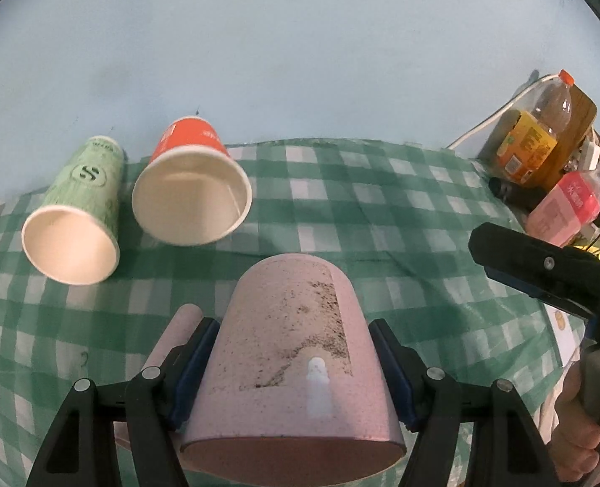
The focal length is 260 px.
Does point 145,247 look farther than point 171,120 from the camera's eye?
No

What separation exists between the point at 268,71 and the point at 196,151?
0.14 metres

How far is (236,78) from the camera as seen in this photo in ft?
0.71

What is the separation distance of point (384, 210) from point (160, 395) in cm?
25.3

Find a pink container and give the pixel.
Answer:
[567,201]

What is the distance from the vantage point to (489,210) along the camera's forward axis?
30.5 cm

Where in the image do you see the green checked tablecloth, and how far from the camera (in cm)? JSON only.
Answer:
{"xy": [336, 205], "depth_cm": 25.2}

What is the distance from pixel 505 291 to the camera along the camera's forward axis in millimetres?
229

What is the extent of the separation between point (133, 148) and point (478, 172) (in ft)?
1.68

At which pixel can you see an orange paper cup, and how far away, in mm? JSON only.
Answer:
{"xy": [193, 184], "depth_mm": 220}

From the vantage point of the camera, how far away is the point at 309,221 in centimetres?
23.6

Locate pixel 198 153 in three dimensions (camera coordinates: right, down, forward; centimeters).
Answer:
(-6.4, -5.8, 14.9)

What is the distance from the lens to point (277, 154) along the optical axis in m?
0.28

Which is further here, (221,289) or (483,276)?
(483,276)

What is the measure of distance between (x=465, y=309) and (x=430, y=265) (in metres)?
0.06

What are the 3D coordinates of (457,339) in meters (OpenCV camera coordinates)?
(0.143, 0.085, 0.190)

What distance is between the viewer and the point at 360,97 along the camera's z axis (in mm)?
268

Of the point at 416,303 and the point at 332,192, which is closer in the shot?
the point at 416,303

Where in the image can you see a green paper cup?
(75, 222)

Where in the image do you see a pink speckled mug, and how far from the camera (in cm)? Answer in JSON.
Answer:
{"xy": [294, 361], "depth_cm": 7.0}

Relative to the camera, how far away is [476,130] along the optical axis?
12.96 inches

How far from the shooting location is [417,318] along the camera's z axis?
19.7cm
